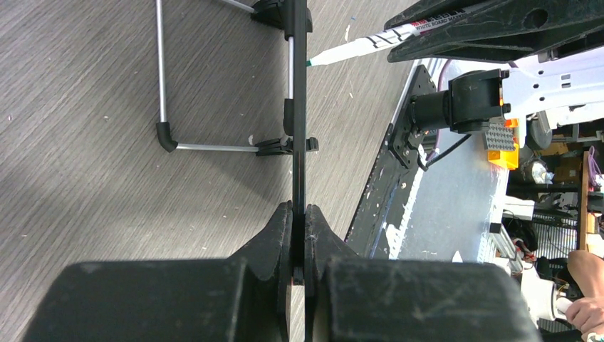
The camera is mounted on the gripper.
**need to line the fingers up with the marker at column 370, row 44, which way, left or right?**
right

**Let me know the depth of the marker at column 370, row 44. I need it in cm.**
18.1 centimetres

